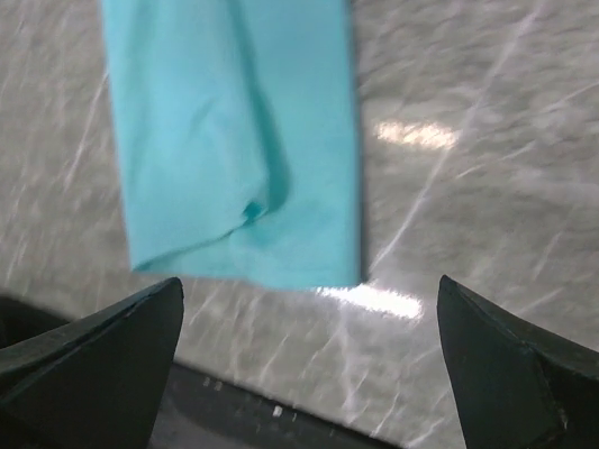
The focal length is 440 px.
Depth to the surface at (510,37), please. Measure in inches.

9.4 inches

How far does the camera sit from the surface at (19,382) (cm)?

7.3 centimetres

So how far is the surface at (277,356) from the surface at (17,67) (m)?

0.377 metres

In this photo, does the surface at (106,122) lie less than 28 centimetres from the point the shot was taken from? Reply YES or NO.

NO

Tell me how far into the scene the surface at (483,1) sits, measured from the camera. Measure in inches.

9.6 inches

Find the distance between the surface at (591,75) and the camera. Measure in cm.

22.1 centimetres

